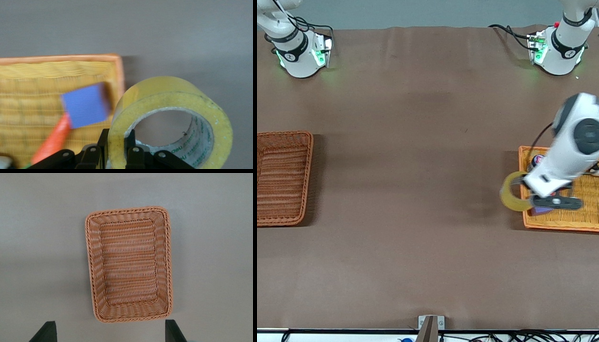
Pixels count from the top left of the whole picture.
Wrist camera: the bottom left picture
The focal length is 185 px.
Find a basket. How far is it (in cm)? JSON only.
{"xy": [130, 270], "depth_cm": 60.6}
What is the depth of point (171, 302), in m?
0.567
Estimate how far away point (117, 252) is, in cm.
59.7
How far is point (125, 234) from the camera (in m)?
0.588
